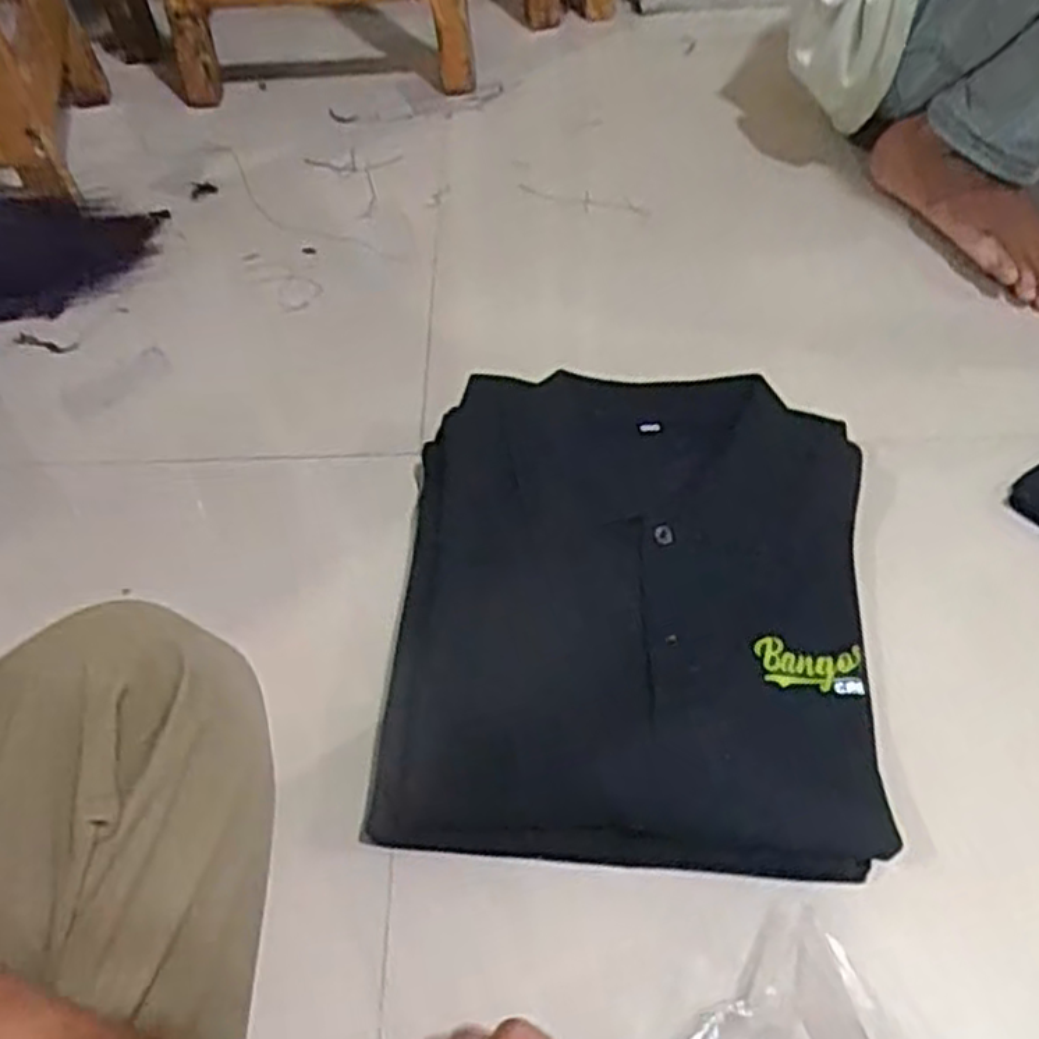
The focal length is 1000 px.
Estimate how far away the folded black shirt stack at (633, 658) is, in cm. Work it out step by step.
Endpoints: (363, 832), (899, 832)
Physical size ~ 34.4 cm
Apparent size = 899 - 363 = 536 px
Depth = focal length * physical size / apparent size = 1000 * 34.4 / 536 = 64.2 cm
